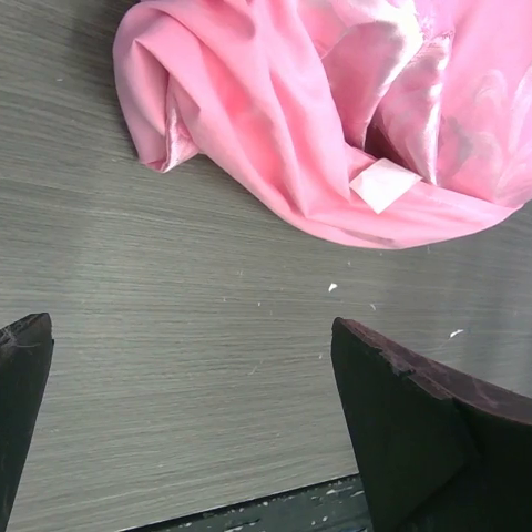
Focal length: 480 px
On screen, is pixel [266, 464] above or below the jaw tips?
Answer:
Below
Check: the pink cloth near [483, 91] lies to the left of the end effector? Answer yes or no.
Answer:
No
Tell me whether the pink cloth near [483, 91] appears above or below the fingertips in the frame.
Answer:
Above
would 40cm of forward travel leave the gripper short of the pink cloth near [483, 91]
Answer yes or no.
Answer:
No
